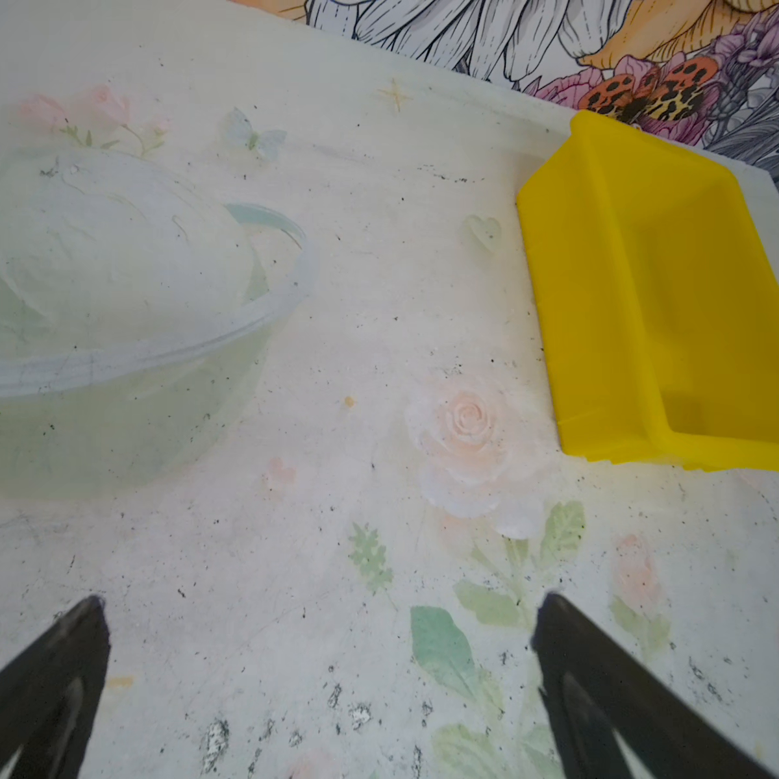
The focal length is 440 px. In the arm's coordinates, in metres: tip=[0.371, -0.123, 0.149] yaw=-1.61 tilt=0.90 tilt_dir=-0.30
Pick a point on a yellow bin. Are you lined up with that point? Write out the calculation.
Yellow bin: pixel (680, 377)
Spot straight below the gripper: (233, 598)
Error right in the picture ≈ 0.373 m
Error up in the picture ≈ 0.155 m
Picture right, in the arm's axes = (cos(yaw), sin(yaw)) = (cos(-1.61), sin(-1.61)) = (-0.039, -0.999)
Picture up, in the arm's axes = (-sin(yaw), cos(yaw)) = (0.999, -0.039)
Move = error right × picture right + error up × picture up = 0.373 × (-0.039, -0.999) + 0.155 × (0.999, -0.039) = (0.140, -0.379) m
Goal = tip + move = (0.371, -0.123) + (0.140, -0.379) = (0.511, -0.502) m
Length of the move = √(0.140² + (-0.379)²) = 0.404 m
Lined up (within 0.02 m)? 0.404 ≥ 0.02, so no
